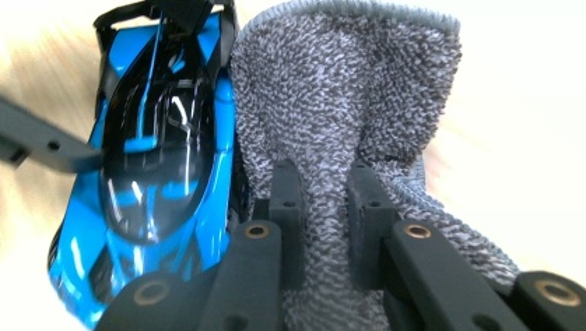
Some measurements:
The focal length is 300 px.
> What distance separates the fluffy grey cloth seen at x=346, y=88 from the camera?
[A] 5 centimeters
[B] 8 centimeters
B
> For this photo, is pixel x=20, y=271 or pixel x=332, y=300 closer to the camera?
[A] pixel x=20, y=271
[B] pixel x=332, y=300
B
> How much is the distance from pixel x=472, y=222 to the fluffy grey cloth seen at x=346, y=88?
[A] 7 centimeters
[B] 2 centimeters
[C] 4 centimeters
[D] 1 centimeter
A
